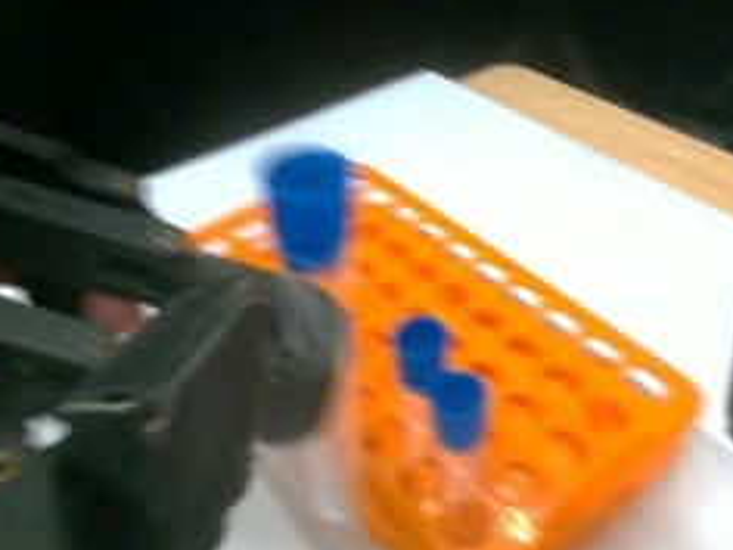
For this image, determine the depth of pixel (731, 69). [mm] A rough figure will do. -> Its depth is about 1373 mm.
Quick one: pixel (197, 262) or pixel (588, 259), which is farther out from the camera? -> pixel (588, 259)
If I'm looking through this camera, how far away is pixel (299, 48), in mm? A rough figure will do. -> Depth: 1229 mm.
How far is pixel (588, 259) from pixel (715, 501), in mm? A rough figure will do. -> About 162 mm apart.
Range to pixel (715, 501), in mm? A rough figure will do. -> 260 mm from the camera.
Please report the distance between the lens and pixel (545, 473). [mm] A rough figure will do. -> Roughly 228 mm from the viewpoint.
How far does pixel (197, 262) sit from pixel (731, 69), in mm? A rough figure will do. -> Around 1526 mm.
